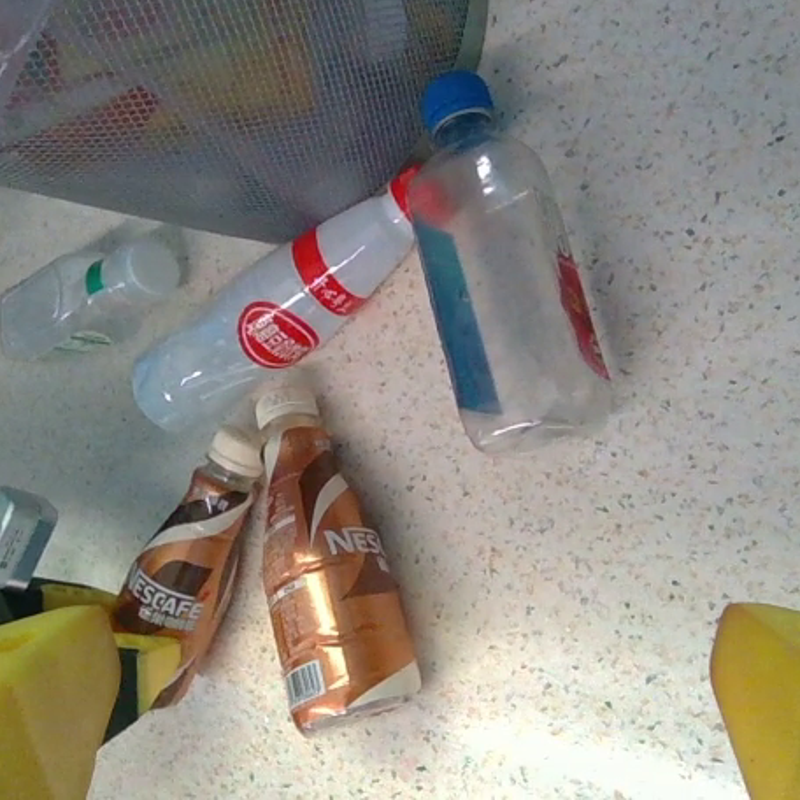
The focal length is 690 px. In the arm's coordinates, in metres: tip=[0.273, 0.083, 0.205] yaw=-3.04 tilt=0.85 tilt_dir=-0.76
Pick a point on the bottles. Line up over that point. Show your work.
Bottles: pixel (330, 590)
Spot straight below the gripper: (735, 542)
Gap right in the image: about -0.153 m
Gap up in the image: about -0.023 m
Image right, in the arm's axes = (cos(yaw), sin(yaw)) = (cos(-3.04), sin(-3.04)) = (-0.995, -0.101)
Image up, in the arm's axes = (-sin(yaw), cos(yaw)) = (0.101, -0.995)
Move = gap right * image right + gap up * image up = -0.153 * (-0.995, -0.101) + (-0.023) * (0.101, -0.995) = (0.150, 0.038) m
Goal = tip + move = (0.273, 0.083) + (0.150, 0.038) = (0.423, 0.121) m
Distance to move = sqrt(0.150^2 + 0.038^2) = 0.155 m
Already lined up (within 0.02 m)? 0.155 >= 0.02, so no
